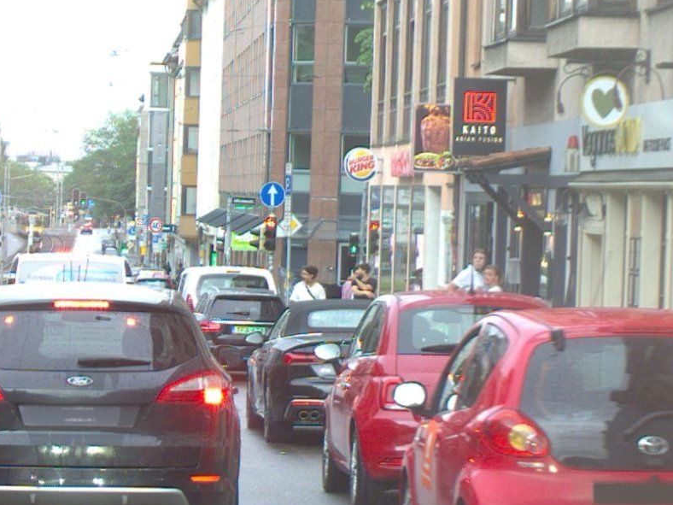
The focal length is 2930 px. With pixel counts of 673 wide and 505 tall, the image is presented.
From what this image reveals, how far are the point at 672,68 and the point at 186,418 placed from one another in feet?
48.3

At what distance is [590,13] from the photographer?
31782 millimetres

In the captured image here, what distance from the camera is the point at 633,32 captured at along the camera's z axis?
97.5ft

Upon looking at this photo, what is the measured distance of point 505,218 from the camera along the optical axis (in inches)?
1631

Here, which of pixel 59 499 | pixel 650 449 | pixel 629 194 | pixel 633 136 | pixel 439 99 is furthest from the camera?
pixel 439 99

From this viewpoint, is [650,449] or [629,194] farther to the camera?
[629,194]

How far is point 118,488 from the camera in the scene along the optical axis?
1527 cm

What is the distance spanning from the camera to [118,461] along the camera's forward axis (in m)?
15.2

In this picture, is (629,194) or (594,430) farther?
(629,194)

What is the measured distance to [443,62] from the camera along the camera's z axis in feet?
165

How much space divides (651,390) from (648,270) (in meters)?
17.9

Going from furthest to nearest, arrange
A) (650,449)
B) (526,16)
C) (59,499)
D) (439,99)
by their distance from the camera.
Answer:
(439,99) → (526,16) → (59,499) → (650,449)

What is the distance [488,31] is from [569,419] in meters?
30.5

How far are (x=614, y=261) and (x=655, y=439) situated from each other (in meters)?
19.4

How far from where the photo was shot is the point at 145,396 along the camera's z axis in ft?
50.2

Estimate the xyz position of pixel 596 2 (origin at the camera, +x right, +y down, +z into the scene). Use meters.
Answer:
(2.70, -2.58, 30.78)

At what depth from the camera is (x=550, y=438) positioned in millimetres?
12922

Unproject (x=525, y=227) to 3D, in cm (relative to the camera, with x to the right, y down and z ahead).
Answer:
(251, -33, 3921)

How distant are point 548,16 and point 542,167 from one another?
5.82 ft

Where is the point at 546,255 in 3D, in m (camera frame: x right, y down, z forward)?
(2.65, 0.03, 37.24)

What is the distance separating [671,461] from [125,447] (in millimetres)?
3474

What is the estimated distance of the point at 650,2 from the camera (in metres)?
30.3
